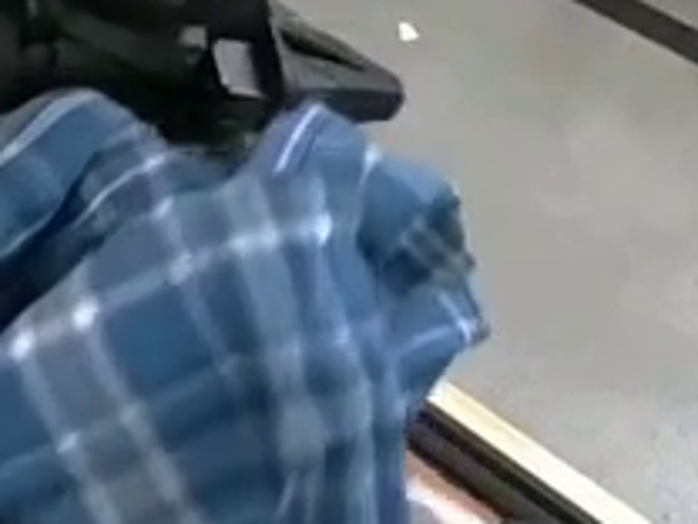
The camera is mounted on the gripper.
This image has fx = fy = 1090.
Query: What's the distance to pixel (669, 428) from the camera position? Measure in m. Digits only.
Result: 1.54
Query: Pixel (310, 11) — depth? Measure in m. Digits only.
Result: 1.97
Query: Pixel (206, 129) or pixel (649, 418), which one's closer?
Result: pixel (206, 129)
Query: Next: pixel (508, 498) or pixel (649, 203), which is closer to the camera?
Result: pixel (508, 498)
Query: Find the depth of pixel (676, 320). Measure in m. Digits only.
Result: 1.64
